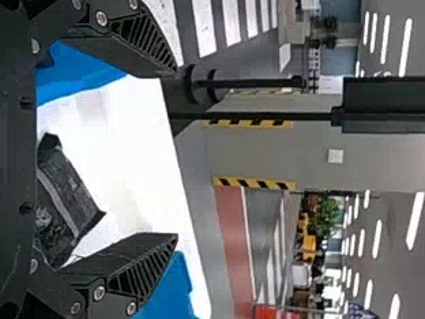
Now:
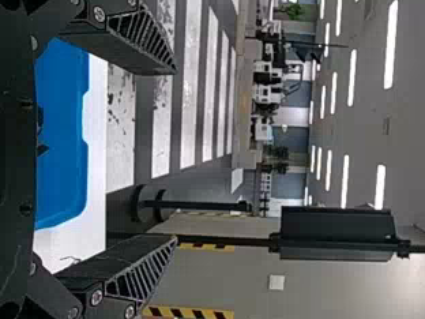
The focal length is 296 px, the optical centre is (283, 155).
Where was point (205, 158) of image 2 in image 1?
[250, 34]
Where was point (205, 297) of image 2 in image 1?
[266, 170]
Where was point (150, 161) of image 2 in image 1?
[196, 39]
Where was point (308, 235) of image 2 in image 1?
[374, 107]
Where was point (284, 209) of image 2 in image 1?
[346, 80]
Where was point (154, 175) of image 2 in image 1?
[202, 54]
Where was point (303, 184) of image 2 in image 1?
[354, 59]
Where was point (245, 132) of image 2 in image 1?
[291, 2]
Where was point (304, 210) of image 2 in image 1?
[369, 80]
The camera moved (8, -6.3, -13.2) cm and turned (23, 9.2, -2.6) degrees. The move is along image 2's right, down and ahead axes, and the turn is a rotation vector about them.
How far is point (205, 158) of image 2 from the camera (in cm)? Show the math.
Same point in image 1: (250, 34)
Lens distortion: small
With the camera's turn undone = (250, 34) rotated by (-23, -9.2, 2.6) degrees = (207, 155)
Disparity in y = 155 - 158 = -3 px, too small to triangulate
Estimated depth: about 445.0 cm
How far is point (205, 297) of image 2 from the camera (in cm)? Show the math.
Same point in image 1: (266, 170)
Lens distortion: small
With the camera's turn undone = (266, 170) rotated by (-23, -9.2, 2.6) degrees = (208, 299)
Disparity in x = 208 - 205 = 3 px, too small to triangulate
Estimated depth: about 253.4 cm
